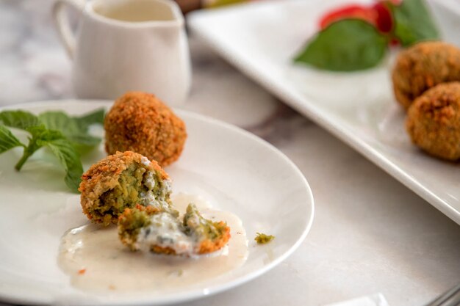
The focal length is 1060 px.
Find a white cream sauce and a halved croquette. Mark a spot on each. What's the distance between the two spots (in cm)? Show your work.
White cream sauce: pixel (146, 267), depth ≈ 45.9 cm
Halved croquette: pixel (171, 232), depth ≈ 46.3 cm
Gap in the image plane ≈ 1.8 cm
Depth gap = 46.3 - 45.9 = 0.4 cm
Distance = √(gap in the image plane² + depth gap²) = √(1.8² + 0.4²) = 1.8 cm
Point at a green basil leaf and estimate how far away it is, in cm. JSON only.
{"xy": [345, 47], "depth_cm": 67.7}
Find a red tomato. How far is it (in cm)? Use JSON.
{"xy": [347, 15], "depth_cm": 72.9}
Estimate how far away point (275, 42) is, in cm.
71.8
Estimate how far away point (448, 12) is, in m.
0.737
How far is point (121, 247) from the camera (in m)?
0.472
